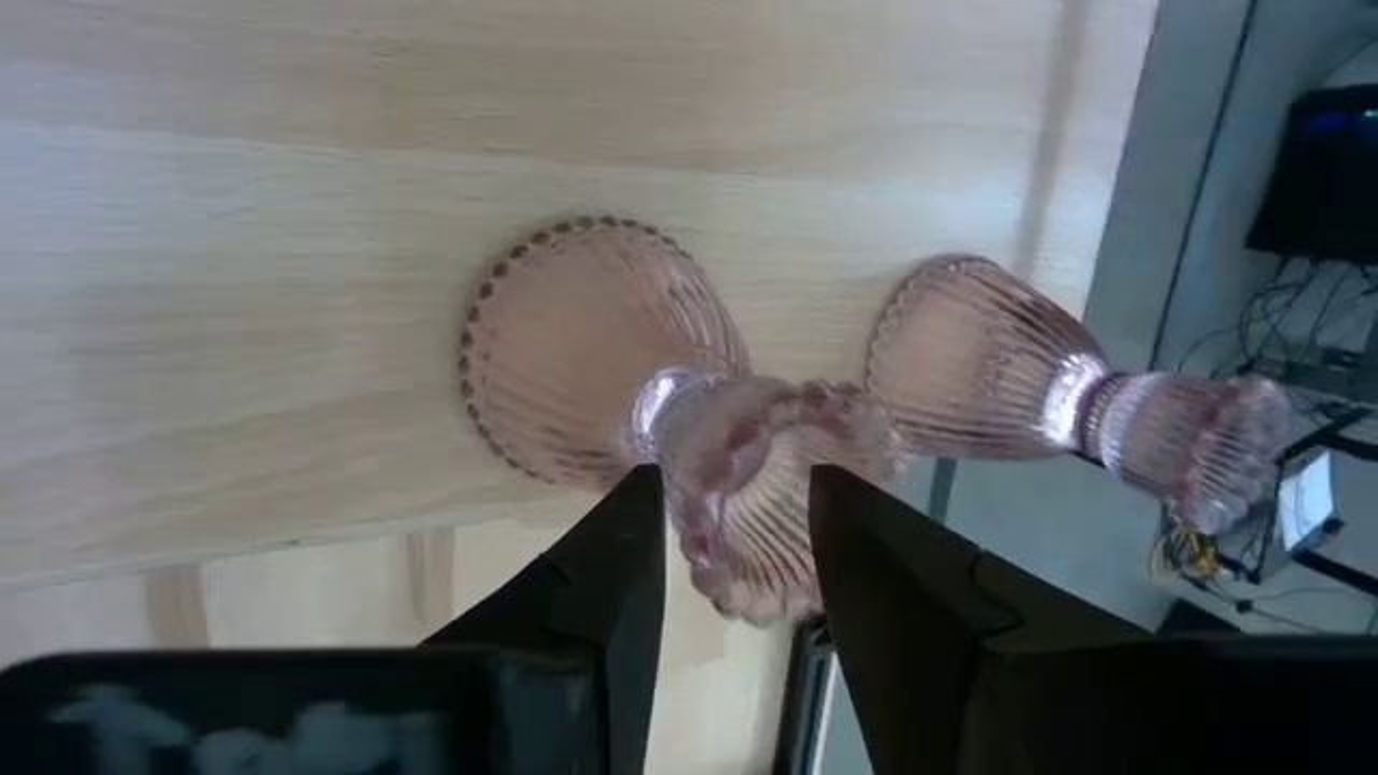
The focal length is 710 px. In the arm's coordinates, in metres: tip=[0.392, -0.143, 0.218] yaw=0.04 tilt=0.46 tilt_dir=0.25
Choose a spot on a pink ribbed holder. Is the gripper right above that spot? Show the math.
Pink ribbed holder: pixel (997, 388)
Spot straight below the gripper: (628, 409)
Error right in the picture ≈ 0.117 m
Error up in the picture ≈ -0.010 m, ignoring height (the point only appears above the landing spot because of the viewpoint)
Picture right, in the arm's axes = (cos(yaw), sin(yaw)) = (cos(0.04), sin(0.04)) = (0.999, 0.040)
Picture up, in the arm's axes = (-sin(yaw), cos(yaw)) = (-0.040, 0.999)
Move = error right × picture right + error up × picture up = 0.117 × (0.999, 0.040) + (-0.010) × (-0.040, 0.999) = (0.117, -0.005) m
Target = tip + move = (0.392, -0.143) + (0.117, -0.005) = (0.509, -0.148) m
Distance to move = √(0.117² + (-0.005)²) = 0.117 m
Lined up (within 0.02 m)? 0.117 ≥ 0.02, so no
